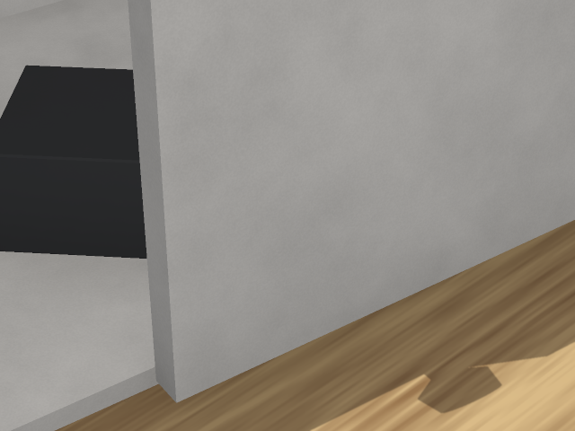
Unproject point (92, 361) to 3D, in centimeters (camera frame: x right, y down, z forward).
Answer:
(-7.0, 5.2, 49.6)

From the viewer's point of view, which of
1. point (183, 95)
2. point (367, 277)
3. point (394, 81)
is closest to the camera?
point (183, 95)

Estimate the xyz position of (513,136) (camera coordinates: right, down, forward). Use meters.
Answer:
(0.086, -0.030, 0.525)

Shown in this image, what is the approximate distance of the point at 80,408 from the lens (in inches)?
18.98

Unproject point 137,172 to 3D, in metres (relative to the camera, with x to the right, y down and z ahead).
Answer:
(-0.056, -0.016, 0.521)

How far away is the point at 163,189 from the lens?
434 millimetres

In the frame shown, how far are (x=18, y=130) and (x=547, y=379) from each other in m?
0.221

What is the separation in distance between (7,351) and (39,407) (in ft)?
0.108

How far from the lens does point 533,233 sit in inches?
22.19

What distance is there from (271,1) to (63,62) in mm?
272

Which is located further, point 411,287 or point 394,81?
point 411,287

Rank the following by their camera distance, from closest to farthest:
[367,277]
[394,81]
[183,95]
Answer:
[183,95] → [394,81] → [367,277]

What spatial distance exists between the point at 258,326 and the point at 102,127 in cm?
10.5

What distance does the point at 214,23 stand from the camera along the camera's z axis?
0.414m

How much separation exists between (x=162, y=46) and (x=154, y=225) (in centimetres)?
6.8

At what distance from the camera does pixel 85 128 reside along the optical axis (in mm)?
537

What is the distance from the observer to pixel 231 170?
0.447 metres

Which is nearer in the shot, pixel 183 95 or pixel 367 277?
pixel 183 95

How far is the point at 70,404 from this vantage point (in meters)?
0.478

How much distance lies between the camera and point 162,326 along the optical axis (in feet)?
1.554

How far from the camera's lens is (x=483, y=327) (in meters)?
0.525

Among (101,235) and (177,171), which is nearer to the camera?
(177,171)

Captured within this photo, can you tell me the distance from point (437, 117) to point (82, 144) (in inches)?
5.37
